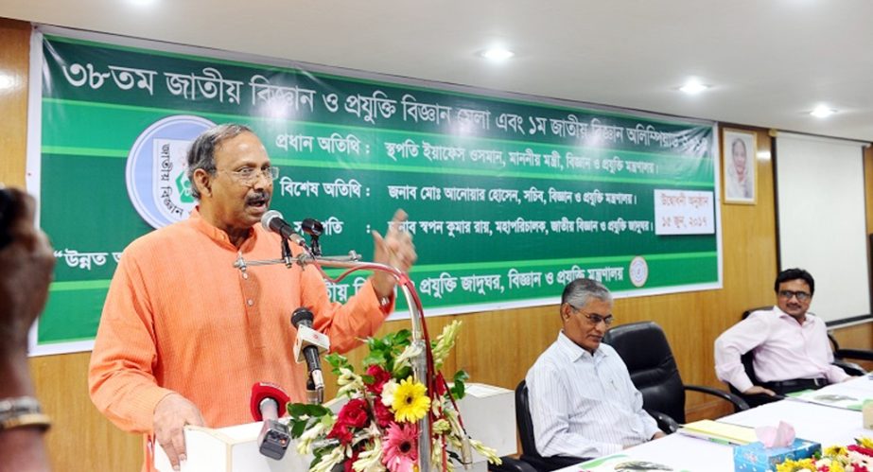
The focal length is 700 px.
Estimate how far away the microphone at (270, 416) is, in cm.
130.5
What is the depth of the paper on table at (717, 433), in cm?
243.6
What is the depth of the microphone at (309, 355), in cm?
131.9
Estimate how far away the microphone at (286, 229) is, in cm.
137.0
